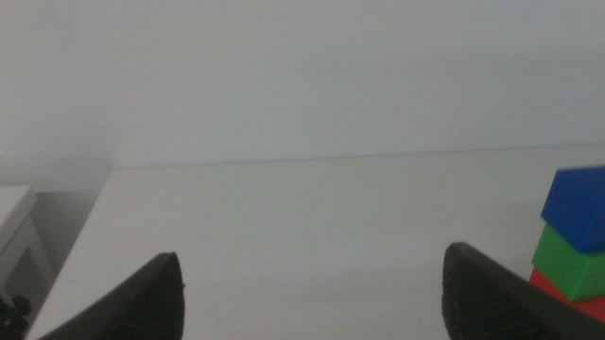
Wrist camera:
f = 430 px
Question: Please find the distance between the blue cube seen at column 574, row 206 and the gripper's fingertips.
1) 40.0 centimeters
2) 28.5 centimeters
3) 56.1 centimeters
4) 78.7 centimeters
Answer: 2

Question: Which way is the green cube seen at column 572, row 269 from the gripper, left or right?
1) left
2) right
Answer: 2

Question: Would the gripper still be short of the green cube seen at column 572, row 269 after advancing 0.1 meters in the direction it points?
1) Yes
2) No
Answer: 1

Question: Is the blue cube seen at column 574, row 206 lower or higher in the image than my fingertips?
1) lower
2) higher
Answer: 2

